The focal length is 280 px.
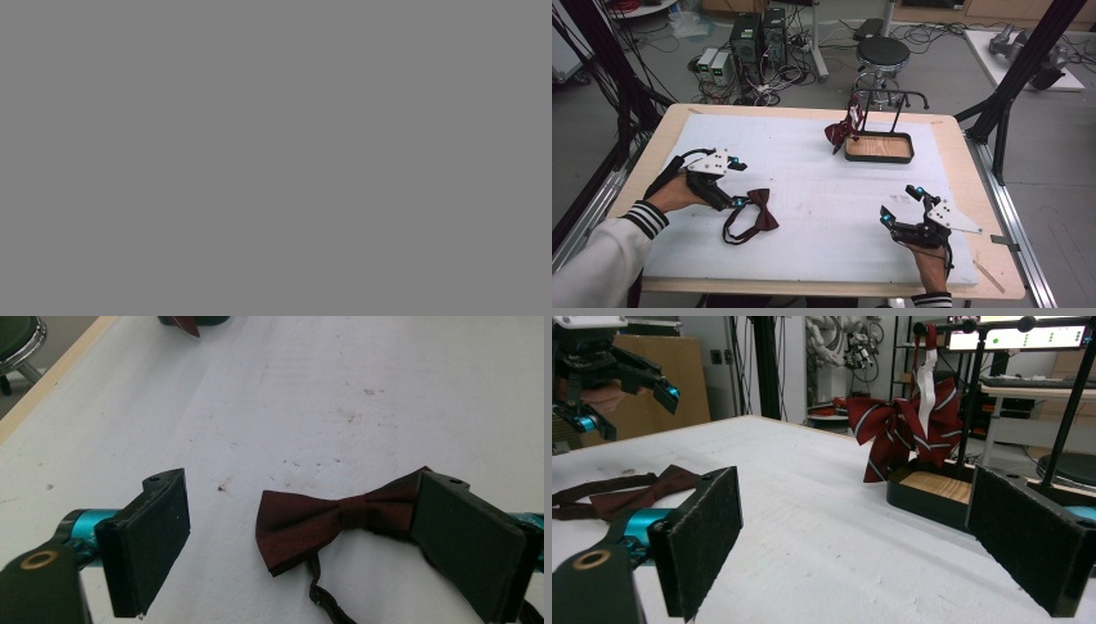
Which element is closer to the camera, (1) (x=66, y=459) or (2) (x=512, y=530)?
(2) (x=512, y=530)

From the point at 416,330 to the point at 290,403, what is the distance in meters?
0.146

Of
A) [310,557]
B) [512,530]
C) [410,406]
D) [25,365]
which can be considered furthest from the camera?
[25,365]

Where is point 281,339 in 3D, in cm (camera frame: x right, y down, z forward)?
(1.0, -13.6, 29.0)

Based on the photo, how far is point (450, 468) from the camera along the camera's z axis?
0.188 metres

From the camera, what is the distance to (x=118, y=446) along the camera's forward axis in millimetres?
250

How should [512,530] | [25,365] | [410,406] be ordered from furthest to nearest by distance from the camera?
[25,365] → [410,406] → [512,530]

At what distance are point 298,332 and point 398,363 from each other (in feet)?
0.356

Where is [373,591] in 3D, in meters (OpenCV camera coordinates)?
(0.058, 0.069, 0.157)

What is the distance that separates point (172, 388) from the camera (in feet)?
0.913

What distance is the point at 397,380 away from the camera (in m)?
0.236

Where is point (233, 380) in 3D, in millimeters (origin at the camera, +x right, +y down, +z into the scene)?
(-38, -86, 270)

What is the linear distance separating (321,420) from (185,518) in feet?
0.532

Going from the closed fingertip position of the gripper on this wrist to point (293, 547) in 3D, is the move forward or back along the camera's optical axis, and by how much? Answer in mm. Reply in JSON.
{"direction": "forward", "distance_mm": 43}

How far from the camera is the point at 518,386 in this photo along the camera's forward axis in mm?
214

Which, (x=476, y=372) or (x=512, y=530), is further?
(x=476, y=372)

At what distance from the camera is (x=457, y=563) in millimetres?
77

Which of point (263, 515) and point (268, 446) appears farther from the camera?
point (268, 446)

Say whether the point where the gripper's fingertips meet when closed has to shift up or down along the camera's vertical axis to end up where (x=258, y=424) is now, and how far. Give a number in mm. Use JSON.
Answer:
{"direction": "up", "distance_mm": 46}

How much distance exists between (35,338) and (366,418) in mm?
1164

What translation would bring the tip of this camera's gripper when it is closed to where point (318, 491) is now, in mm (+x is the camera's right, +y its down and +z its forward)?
(23, 8, 82)

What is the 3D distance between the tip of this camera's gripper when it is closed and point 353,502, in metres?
0.066

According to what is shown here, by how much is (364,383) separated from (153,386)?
208 millimetres

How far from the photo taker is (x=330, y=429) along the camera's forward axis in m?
0.221

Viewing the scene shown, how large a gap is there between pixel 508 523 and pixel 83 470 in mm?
282

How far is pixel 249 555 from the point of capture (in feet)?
0.590

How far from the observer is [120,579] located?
0.064 m
